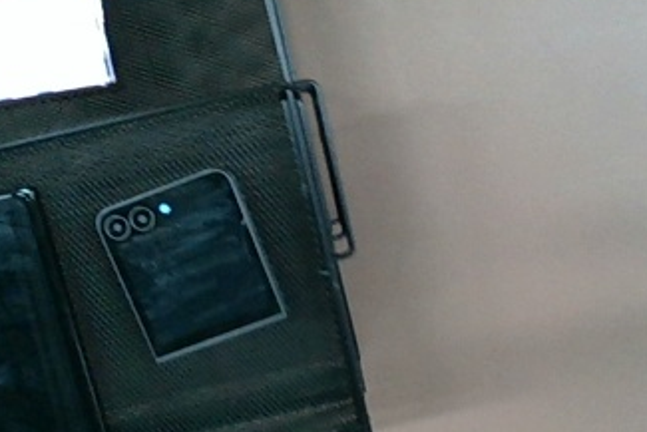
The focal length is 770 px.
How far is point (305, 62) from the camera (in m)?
0.498
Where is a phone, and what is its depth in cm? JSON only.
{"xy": [182, 239], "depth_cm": 48.2}
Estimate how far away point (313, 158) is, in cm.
39.8
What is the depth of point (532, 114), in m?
0.515
